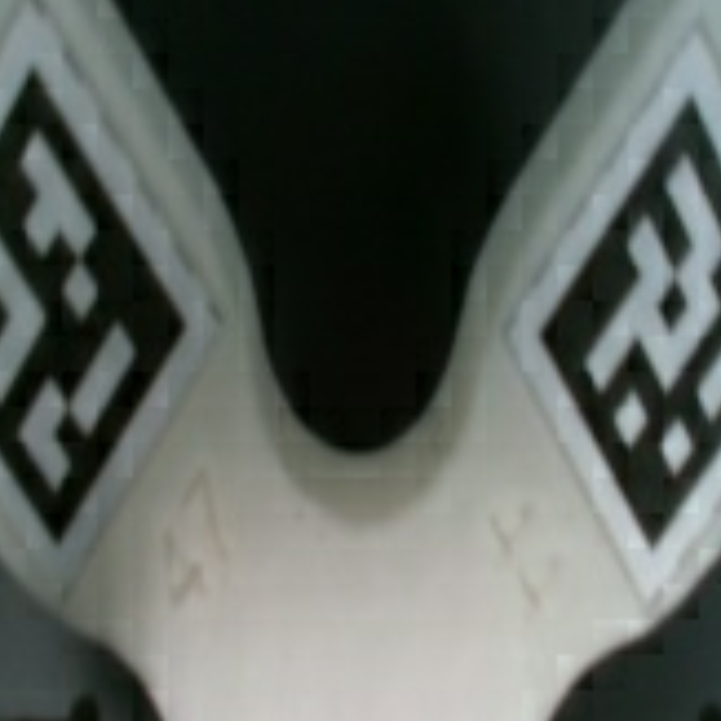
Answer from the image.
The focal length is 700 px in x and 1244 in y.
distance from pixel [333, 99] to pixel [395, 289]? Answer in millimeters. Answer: Straight line: 19 mm.
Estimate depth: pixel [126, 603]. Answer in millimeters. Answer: Roughly 76 mm from the viewpoint.
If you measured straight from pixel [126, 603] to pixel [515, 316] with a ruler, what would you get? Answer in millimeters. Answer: Best guess: 46 mm.
